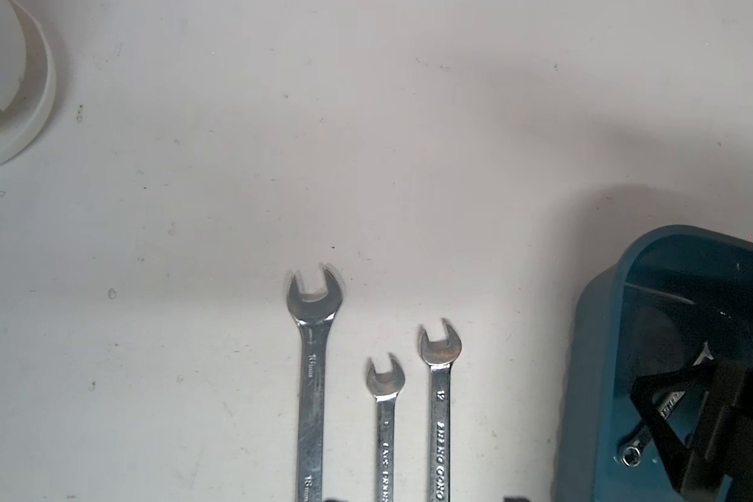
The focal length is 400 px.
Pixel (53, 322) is 0.0 in above the table.
